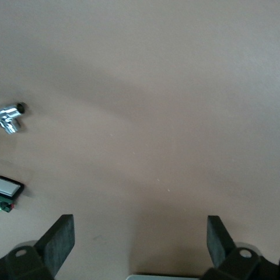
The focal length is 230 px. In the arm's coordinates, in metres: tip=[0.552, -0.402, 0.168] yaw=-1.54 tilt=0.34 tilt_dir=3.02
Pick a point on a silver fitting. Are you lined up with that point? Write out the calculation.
Silver fitting: pixel (4, 116)
Going straight down, the gripper lands at: (153, 136)
Offset right in the image ≈ -0.199 m
Offset up in the image ≈ 0.036 m
Image right, in the arm's axes = (cos(yaw), sin(yaw)) = (cos(-1.54), sin(-1.54)) = (0.031, -1.000)
Image up, in the arm's axes = (-sin(yaw), cos(yaw)) = (1.000, 0.031)
Move = offset right × image right + offset up × image up = -0.199 × (0.031, -1.000) + 0.036 × (1.000, 0.031) = (0.030, 0.200) m
New position = tip + move = (0.552, -0.402) + (0.030, 0.200) = (0.582, -0.202) m
Length of the move = √(0.030² + 0.200²) = 0.202 m
Lined up (within 0.02 m)? 0.202 ≥ 0.02, so no
